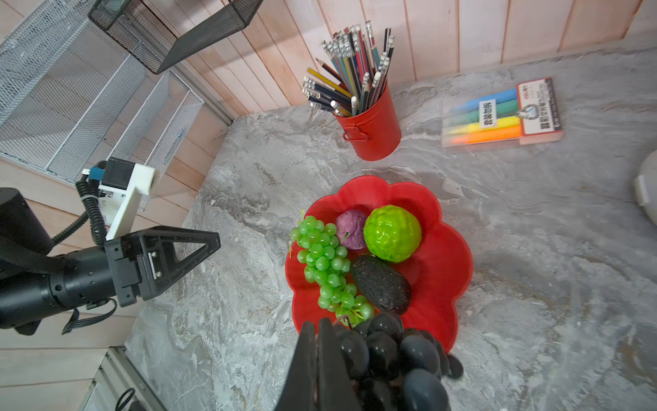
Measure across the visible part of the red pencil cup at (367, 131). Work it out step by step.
Real span: about 8.5 cm
Edges: (350, 142), (395, 115)
Apparent span = sqrt((395 - 350)^2 + (142 - 115)^2) = 52 px
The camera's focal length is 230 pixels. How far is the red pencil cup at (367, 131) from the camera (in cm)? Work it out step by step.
Depth = focal length * real span / apparent span = 230 * 8.5 / 52 = 37.6 cm
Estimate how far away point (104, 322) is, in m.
0.62
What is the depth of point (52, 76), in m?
0.47
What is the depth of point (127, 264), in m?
0.23
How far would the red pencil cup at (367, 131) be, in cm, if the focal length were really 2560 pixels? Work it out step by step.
Depth = focal length * real span / apparent span = 2560 * 8.5 / 52 = 418.5 cm
